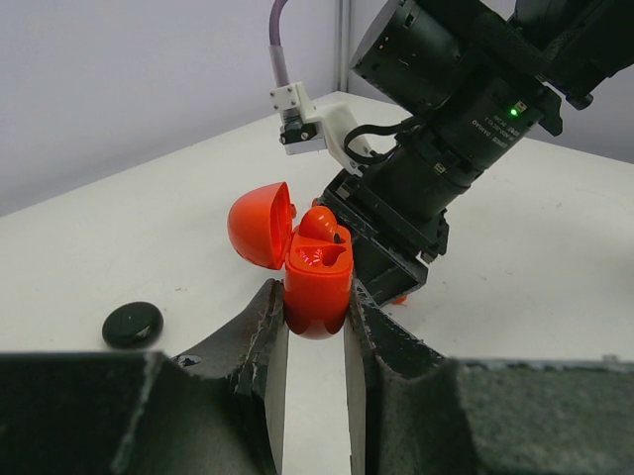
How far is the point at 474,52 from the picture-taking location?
0.21m

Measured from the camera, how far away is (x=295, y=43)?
77.3cm

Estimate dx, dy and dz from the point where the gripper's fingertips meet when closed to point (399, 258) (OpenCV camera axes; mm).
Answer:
(60, -5, 136)

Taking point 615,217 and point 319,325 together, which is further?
point 615,217

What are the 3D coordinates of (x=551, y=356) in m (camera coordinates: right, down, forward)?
(0.194, 0.096, 0.320)

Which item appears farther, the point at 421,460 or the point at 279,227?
the point at 279,227

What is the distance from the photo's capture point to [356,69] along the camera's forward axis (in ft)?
0.76

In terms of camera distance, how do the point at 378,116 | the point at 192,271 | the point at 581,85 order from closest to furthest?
the point at 581,85
the point at 192,271
the point at 378,116

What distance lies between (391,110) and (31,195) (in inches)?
25.04

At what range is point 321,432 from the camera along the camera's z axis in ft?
0.89

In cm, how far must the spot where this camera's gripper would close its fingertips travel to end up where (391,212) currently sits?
13.6

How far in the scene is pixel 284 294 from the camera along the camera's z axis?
0.12 m

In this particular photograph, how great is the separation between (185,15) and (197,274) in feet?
1.42

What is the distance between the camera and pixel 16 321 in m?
0.36

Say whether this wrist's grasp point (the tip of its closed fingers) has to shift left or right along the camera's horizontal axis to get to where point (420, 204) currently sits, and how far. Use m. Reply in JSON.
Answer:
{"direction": "right", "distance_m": 0.071}

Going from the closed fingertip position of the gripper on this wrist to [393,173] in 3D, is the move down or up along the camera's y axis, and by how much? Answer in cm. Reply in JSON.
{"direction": "up", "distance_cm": 6.5}

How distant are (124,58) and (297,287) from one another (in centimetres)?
58.4

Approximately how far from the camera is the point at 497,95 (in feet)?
0.73

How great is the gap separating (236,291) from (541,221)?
1.225ft

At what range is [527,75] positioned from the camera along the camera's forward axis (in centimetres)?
21.4

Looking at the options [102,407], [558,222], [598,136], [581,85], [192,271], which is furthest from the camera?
[598,136]

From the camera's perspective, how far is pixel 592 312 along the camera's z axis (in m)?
0.36

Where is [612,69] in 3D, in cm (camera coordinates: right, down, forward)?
(15.1, -8.8, 19.7)

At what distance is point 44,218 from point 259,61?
17.94 inches

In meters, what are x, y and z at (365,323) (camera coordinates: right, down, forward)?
(0.012, 0.021, 0.098)

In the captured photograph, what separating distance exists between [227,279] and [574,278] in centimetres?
35.5

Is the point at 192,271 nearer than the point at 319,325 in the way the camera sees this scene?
No
